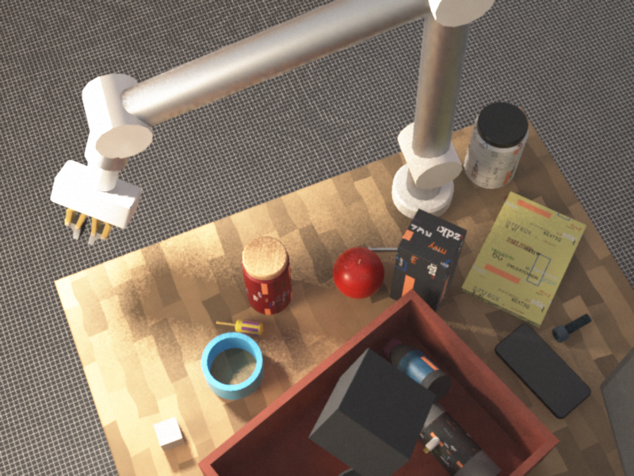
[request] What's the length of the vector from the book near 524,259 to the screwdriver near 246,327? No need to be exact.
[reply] roughly 0.5m
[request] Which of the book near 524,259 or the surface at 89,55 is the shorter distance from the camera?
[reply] the book near 524,259
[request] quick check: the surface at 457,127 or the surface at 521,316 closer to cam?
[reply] the surface at 521,316
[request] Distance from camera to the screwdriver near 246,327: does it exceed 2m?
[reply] no
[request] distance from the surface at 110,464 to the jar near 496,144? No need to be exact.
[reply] roughly 1.3m
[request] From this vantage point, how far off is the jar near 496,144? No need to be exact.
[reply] roughly 1.5m
